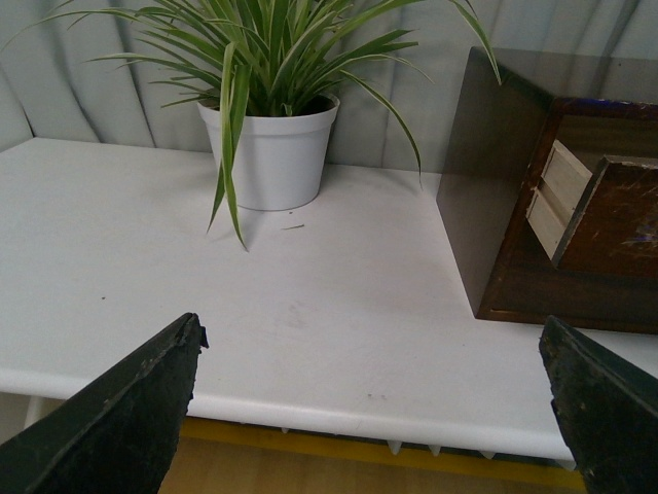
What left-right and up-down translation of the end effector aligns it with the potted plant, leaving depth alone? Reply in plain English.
The move is 95 millimeters to the left and 25 millimeters up.
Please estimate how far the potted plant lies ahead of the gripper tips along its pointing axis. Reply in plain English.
431 millimeters in the pointing direction.
